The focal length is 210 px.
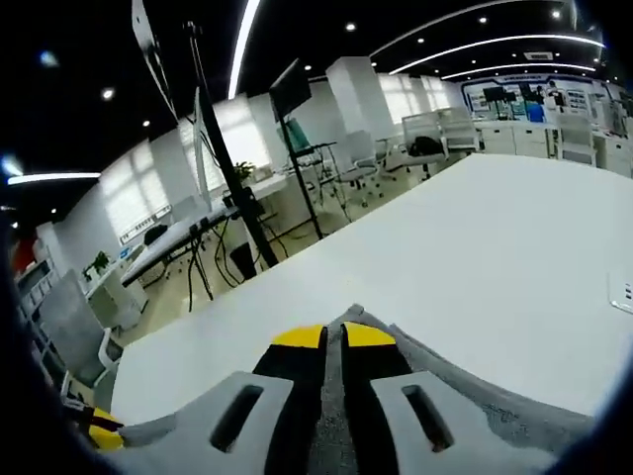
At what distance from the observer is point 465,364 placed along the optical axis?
10.9 centimetres

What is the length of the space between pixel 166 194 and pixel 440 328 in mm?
4764

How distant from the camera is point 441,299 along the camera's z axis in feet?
0.58

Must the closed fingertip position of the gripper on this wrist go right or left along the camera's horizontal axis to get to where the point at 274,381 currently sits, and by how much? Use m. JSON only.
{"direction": "left", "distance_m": 0.030}

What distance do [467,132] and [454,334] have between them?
8.524 ft

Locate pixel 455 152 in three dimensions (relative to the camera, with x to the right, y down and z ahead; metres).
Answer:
(1.496, -0.916, 2.004)

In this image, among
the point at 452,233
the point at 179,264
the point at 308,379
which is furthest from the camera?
the point at 179,264

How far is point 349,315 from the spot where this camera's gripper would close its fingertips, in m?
0.07

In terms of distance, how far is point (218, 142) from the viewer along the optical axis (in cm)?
43.7

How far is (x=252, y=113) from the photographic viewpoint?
386.6cm

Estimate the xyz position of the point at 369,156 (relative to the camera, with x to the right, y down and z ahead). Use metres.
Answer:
(0.631, -1.125, 3.001)

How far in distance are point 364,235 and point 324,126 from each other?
14.892ft

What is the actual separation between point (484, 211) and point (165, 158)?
4.86 m

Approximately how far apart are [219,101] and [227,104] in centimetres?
23.1

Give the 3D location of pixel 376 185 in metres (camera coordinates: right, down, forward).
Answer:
(0.833, -0.781, 3.481)

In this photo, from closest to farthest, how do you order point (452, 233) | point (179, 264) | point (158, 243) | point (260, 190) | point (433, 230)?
point (452, 233)
point (433, 230)
point (158, 243)
point (260, 190)
point (179, 264)

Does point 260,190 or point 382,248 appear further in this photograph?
point 260,190

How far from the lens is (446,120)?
197.9cm

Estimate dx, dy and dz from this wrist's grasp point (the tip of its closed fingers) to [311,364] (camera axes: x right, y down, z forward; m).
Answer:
(-0.018, 0.000, -0.054)

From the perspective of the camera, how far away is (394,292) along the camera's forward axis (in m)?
0.21

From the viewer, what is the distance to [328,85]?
4118 millimetres

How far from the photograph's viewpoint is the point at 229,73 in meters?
2.49

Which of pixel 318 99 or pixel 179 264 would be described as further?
pixel 318 99

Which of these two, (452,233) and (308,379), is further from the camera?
(452,233)

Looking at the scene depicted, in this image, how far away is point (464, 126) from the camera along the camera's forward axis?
183.9cm

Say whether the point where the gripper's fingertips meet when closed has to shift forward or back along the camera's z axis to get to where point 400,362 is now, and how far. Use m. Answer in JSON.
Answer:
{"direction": "back", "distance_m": 0.057}

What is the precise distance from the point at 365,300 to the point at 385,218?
20.9 cm
